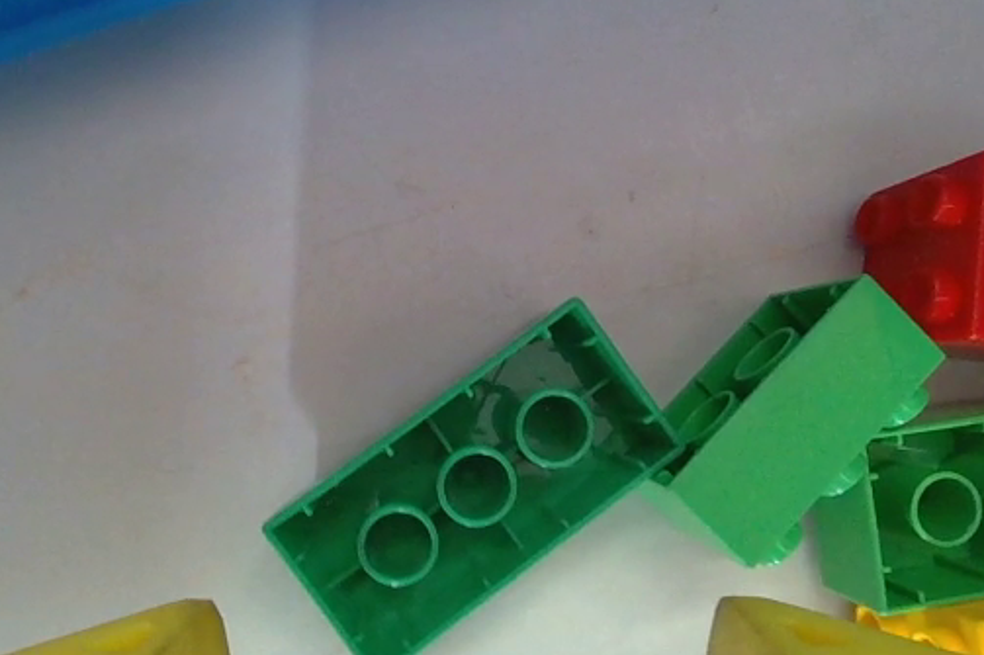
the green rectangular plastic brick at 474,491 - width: 3.1 cm
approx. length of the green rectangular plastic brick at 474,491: 6.3 cm
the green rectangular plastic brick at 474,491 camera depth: 13.1 cm
